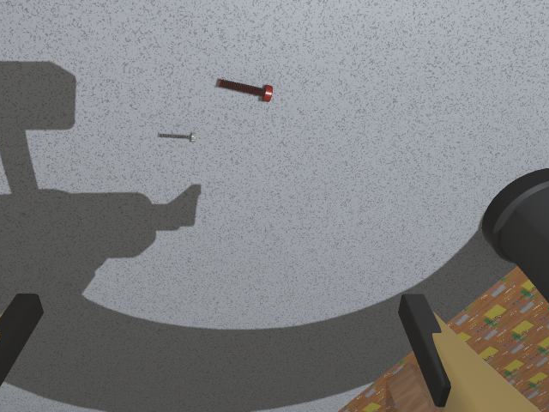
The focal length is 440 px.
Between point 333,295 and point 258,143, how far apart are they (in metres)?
0.179

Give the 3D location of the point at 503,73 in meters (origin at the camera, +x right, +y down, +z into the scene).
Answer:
(0.164, -0.095, 0.326)

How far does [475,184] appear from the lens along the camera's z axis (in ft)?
1.238

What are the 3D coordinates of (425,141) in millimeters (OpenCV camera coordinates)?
(117, -50, 349)

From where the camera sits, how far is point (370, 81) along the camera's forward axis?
31.7 cm

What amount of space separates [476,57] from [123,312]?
363 millimetres

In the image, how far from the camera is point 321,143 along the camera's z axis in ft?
1.111

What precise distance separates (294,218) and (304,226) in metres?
0.013

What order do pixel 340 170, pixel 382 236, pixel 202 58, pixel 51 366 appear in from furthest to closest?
pixel 51 366
pixel 382 236
pixel 340 170
pixel 202 58

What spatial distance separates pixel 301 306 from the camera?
1.422ft

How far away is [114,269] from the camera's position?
381mm

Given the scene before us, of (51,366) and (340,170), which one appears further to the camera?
(51,366)

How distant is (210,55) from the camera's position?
292 mm

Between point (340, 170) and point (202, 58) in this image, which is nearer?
point (202, 58)

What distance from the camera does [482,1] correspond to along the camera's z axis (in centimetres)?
29.6

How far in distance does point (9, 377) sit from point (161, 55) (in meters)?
0.374

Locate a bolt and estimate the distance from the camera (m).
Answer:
(249,88), 0.300 m

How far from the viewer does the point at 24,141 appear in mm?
307
